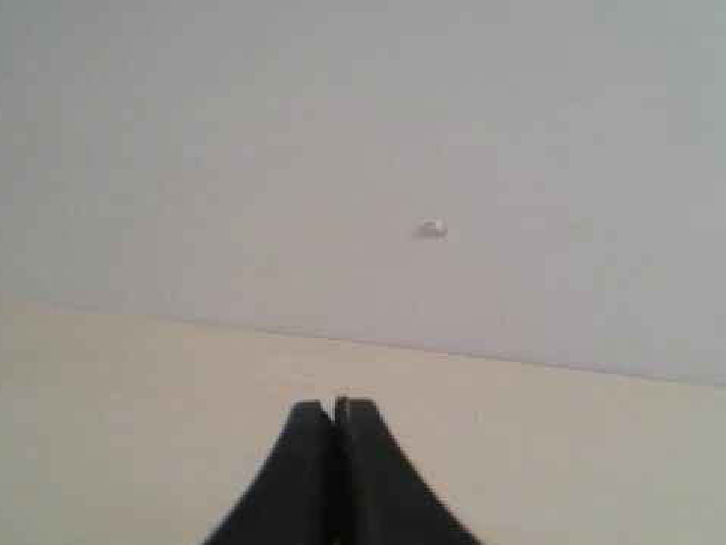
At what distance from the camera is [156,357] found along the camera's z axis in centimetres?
63.5

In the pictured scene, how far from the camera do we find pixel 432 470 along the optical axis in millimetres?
540

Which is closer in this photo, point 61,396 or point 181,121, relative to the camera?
point 61,396

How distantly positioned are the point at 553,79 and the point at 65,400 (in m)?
0.463

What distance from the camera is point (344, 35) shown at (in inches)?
23.72

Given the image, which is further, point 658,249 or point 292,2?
point 658,249

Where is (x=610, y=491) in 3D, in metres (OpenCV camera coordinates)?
(0.178, 0.157, 0.553)

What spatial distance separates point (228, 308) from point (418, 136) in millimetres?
241

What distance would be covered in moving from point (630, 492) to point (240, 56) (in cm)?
45.0

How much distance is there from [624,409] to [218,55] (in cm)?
46.8

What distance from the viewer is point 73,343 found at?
0.635 meters

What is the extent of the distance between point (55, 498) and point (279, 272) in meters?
0.299

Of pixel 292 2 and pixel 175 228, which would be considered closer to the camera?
pixel 292 2

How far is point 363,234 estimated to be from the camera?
676 millimetres

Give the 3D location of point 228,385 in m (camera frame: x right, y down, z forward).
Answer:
(-0.110, 0.093, 0.607)

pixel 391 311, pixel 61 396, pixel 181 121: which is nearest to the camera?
pixel 61 396

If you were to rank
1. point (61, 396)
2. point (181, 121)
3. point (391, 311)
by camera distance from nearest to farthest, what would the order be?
point (61, 396) < point (181, 121) < point (391, 311)

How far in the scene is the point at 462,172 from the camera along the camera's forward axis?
654mm

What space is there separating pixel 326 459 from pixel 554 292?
2.082 ft

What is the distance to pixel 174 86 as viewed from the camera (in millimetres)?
616

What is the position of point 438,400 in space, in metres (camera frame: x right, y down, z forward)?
(0.064, 0.109, 0.639)

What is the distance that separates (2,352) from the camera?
602mm

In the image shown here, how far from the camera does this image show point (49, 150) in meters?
0.635
